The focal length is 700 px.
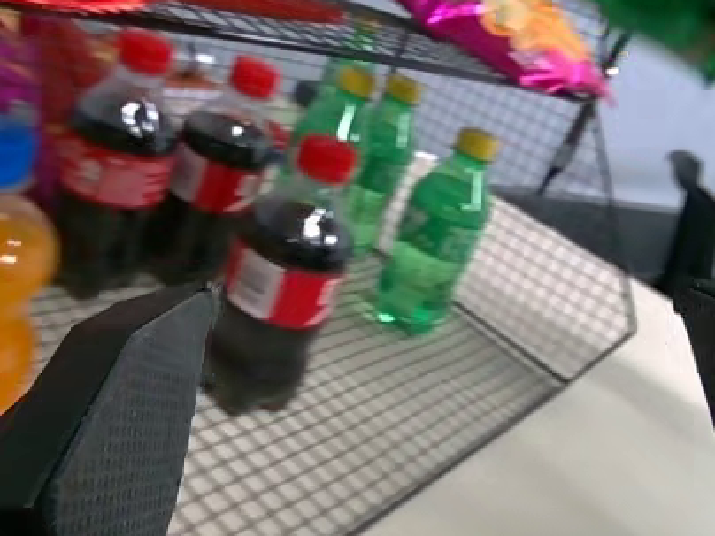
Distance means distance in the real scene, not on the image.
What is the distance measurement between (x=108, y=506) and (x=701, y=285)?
81mm

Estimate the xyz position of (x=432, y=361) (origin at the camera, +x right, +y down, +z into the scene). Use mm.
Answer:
(53, 66, 496)

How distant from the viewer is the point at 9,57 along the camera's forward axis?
1.421ft

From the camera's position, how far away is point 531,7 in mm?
418

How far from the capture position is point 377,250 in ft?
1.975

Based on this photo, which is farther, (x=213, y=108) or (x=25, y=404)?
(x=213, y=108)

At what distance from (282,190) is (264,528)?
0.156 m

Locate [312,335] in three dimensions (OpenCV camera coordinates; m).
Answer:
(-0.023, 0.034, 0.358)

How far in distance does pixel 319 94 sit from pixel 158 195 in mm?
167

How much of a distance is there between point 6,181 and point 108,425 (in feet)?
0.539

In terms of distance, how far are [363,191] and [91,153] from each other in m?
0.226

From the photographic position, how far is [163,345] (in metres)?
0.084

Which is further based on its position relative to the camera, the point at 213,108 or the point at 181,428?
the point at 213,108

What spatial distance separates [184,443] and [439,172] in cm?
40.0

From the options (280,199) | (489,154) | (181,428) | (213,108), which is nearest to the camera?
(181,428)

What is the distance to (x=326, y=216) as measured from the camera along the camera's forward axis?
34.0cm

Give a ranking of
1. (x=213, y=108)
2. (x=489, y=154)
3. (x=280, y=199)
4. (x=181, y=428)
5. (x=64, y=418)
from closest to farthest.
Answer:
(x=64, y=418)
(x=181, y=428)
(x=280, y=199)
(x=213, y=108)
(x=489, y=154)

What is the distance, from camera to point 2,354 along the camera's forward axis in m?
0.234

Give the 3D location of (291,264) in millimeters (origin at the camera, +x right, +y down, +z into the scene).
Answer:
(-31, -2, 333)

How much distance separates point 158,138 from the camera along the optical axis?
371 mm

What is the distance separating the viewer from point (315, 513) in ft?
1.112

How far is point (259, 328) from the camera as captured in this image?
1.135ft
